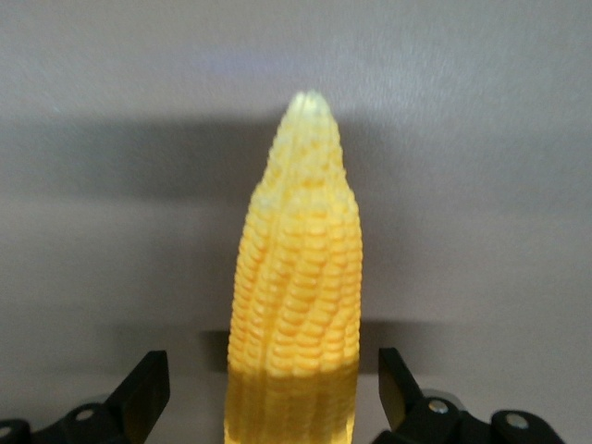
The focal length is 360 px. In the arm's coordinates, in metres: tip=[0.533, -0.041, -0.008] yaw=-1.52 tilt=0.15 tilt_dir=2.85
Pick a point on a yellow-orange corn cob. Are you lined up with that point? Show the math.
Yellow-orange corn cob: pixel (294, 326)
Spot straight below the gripper: (274, 353)
Gap right in the image: about 0.012 m
Gap up in the image: about 0.040 m
Image right, in the arm's axes = (cos(yaw), sin(yaw)) = (cos(-1.52), sin(-1.52)) = (0.051, -0.999)
Image up, in the arm's axes = (-sin(yaw), cos(yaw)) = (0.999, 0.051)
Move = gap right * image right + gap up * image up = 0.012 * (0.051, -0.999) + 0.040 * (0.999, 0.051) = (0.041, -0.010) m
Goal = tip + move = (0.533, -0.041) + (0.041, -0.010) = (0.574, -0.051) m
Length of the move = sqrt(0.041^2 + (-0.010)^2) = 0.042 m
Lined up (within 0.02 m)? 0.042 >= 0.02, so no
